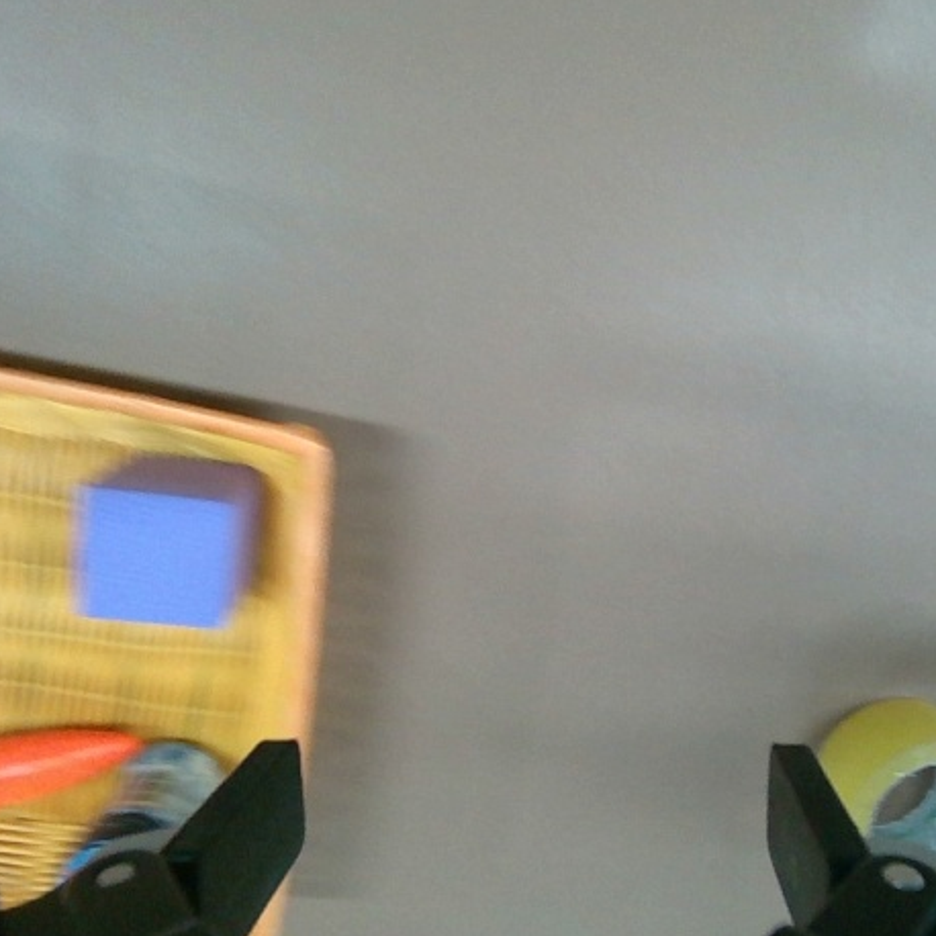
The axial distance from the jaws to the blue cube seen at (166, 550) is 174 mm.
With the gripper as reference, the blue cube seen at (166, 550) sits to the left.
